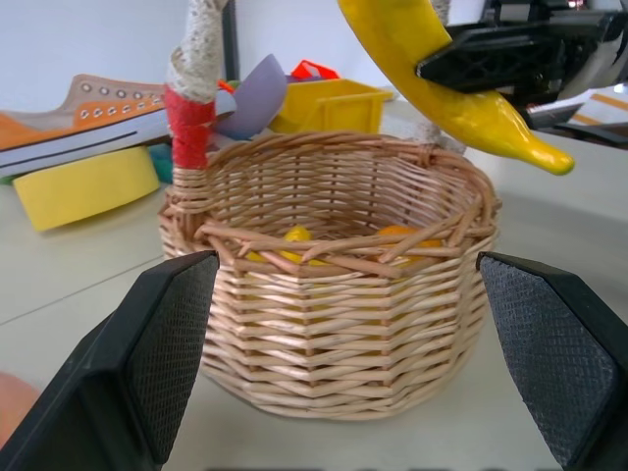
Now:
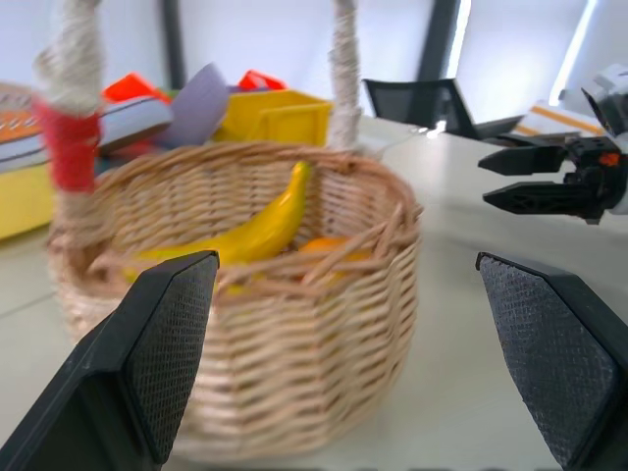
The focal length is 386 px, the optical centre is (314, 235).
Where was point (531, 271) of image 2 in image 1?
on the gripper
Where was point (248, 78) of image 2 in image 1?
[303, 67]
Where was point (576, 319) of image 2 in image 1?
on the gripper
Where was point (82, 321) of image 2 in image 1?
hidden
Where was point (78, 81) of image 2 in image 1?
[203, 75]
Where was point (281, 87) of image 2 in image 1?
[334, 76]
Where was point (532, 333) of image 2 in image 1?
on the gripper
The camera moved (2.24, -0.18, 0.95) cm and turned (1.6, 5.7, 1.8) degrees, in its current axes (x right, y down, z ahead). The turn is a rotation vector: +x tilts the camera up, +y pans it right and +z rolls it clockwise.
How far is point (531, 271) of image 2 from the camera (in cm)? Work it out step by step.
In image 1: it moves with the camera, so can't triangulate
Estimated depth ≈ 8.1 cm
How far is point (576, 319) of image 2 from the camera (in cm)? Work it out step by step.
In image 1: it moves with the camera, so can't triangulate
Estimated depth ≈ 6.6 cm
